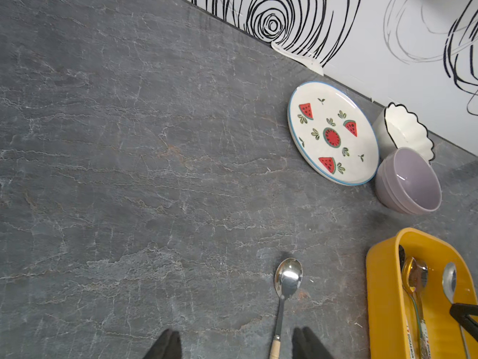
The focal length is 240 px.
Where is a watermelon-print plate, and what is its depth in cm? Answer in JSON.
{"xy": [333, 136], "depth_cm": 45.4}
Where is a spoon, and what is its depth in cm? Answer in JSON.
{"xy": [290, 269], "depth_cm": 33.3}
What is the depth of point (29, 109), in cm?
27.9
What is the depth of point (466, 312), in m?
0.310
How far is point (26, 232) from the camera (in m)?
0.240
